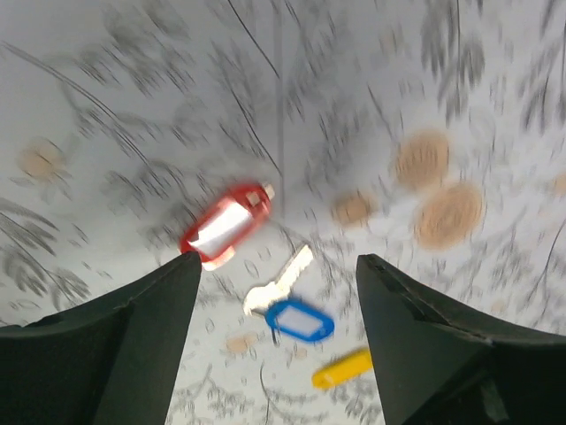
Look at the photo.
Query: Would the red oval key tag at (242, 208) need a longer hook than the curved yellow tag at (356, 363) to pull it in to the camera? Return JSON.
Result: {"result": "no"}
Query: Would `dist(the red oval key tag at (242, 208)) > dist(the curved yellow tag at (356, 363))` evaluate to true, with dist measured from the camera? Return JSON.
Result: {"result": "no"}
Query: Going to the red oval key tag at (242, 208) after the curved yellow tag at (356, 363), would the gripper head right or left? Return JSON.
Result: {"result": "left"}
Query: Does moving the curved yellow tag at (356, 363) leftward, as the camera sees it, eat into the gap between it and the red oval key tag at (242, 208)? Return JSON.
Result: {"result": "yes"}
